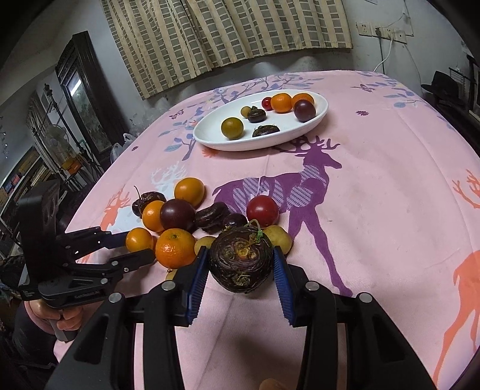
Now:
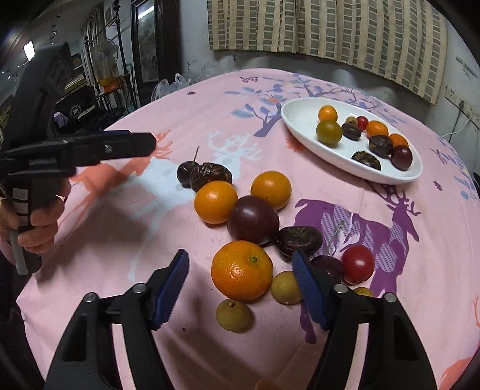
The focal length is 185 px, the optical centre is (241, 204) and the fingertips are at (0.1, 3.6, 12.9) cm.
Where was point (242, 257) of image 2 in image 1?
[166, 237]
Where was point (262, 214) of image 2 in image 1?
[179, 208]
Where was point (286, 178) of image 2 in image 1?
[195, 179]
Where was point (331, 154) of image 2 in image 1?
[233, 144]
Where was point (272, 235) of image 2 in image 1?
[192, 218]
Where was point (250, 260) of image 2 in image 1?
[171, 237]
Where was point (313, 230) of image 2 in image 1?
[216, 203]
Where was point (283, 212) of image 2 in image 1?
[204, 203]
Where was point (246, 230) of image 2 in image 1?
[170, 222]
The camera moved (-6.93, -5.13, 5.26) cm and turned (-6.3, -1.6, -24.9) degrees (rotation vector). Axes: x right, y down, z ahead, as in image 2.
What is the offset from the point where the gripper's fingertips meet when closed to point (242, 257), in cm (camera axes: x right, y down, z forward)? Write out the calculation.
Match in image 1: (166, 237)
Lens distortion: small
Corrected for the turn = (166, 237) rotated by (6.3, 1.6, 24.9) degrees = (170, 184)
Disparity in y = 184 − 257 = -73 px
Pixels from centre = 184 − 204 = -20 px
Depth = (focal length × move down − pixels from centre × move ahead) ÷ disparity = (185 × (-5.13) − (-20) × 5.26) ÷ (-73) = (-949.05 − (-105.2)) ÷ (-73) = -843.85 ÷ (-73) = 11.6 cm
Right of the camera = (x − centre x) × depth ÷ focal length = (242 − 241) × 11.6 ÷ 185 = 0.1 cm
Down from the camera = (y − centre y) × depth ÷ focal length = (257 − 204) × 11.6 ÷ 185 = 3.3 cm
Offset = (right, down, depth) − fingertips = (0.1, 3.3, 11.6) − (0.1, 3.6, 12.9) = (0.0, -0.3, -1.3) cm
Between the fingers? yes
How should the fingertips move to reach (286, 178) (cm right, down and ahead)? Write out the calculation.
Match in image 1: (195, 179)
Lens distortion: small
Corrected for the turn = (195, 179) rotated by (6.3, 1.6, 24.9) degrees = (219, 142)
Disparity in x = 219 − 286 = -67 px
Pixels from centre = 219 − 241 = -22 px
Depth = (focal length × move right − pixels from centre × move ahead) ÷ disparity = (185 × (-6.93) − (-22) × 5.26) ÷ (-67) = (-1282.05 − (-115.72)) ÷ (-67) = -1166.33 ÷ (-67) = 17.4 cm
Right of the camera = (x − centre x) × depth ÷ focal length = (286 − 241) × 17.4 ÷ 185 = 4.2 cm
Down from the camera = (y − centre y) × depth ÷ focal length = (178 − 204) × 17.4 ÷ 185 = -2.4 cm
Offset = (right, down, depth) − fingertips = (4.2, -2.4, 17.4) − (0.1, 3.6, 12.9) = (4.1, -6.0, 4.5) cm
Between the fingers? no
